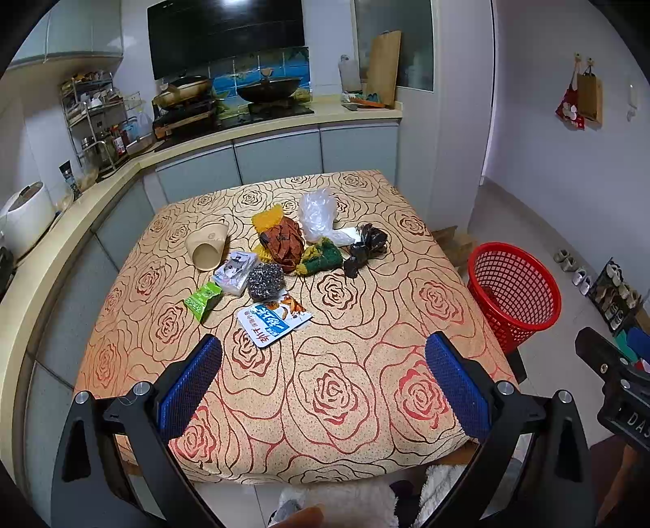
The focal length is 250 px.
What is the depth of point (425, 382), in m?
0.243
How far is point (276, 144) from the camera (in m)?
0.927
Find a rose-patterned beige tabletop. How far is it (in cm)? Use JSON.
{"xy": [333, 390], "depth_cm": 24.8}
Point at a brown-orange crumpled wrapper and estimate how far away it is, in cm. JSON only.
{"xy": [284, 241], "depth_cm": 35.9}
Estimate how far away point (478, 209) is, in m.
1.714
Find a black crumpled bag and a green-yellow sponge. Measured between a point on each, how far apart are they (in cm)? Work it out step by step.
Black crumpled bag: pixel (365, 249), depth: about 35.9 cm
Green-yellow sponge: pixel (320, 256), depth: about 37.4 cm
Offset in the image plane: about 6.7 cm
Depth offset = 37.4 - 35.9 = 1.5 cm
Straight-line distance = sqrt(offset in the image plane^2 + depth offset^2) = sqrt(6.7^2 + 1.5^2) = 6.9 cm
